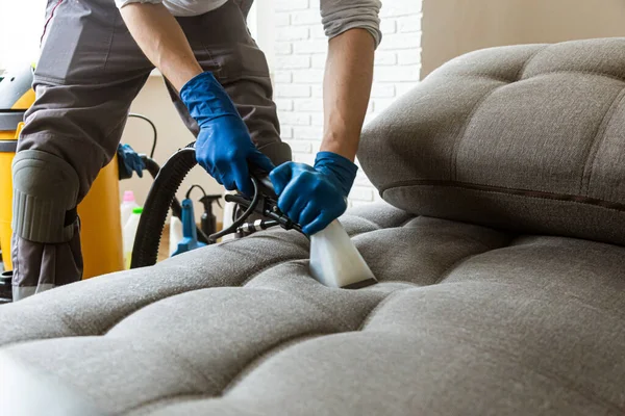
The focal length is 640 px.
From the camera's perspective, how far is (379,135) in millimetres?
1039

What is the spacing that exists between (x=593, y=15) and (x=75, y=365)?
3024 millimetres

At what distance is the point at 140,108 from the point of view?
313 cm

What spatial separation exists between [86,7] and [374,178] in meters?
0.77

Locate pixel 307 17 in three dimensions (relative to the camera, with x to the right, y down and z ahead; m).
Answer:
(-0.02, -0.87, 2.94)

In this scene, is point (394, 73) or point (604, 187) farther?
point (394, 73)

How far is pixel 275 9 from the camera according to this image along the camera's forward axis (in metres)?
3.04

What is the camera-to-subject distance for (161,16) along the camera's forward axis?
1.15 metres

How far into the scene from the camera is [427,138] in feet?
3.22

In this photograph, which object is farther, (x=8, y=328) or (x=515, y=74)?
(x=515, y=74)

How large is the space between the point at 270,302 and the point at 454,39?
2.40 meters

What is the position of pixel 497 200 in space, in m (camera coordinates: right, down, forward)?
(0.27, -0.01, 0.94)

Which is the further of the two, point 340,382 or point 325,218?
point 325,218

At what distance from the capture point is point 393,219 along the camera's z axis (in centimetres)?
110

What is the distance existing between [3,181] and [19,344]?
4.16 feet

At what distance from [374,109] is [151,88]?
43.6 inches

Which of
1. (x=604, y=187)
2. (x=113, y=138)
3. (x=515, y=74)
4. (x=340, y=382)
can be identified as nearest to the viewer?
(x=340, y=382)

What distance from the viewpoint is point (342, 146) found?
1.10 metres

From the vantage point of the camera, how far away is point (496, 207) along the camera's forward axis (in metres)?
0.95

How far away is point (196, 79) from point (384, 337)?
0.65 meters

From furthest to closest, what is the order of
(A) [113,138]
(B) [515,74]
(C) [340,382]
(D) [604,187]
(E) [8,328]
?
(A) [113,138], (B) [515,74], (D) [604,187], (E) [8,328], (C) [340,382]

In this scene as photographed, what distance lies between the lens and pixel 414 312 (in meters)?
0.64

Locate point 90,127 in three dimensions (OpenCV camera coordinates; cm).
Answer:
(-47, -17, 138)
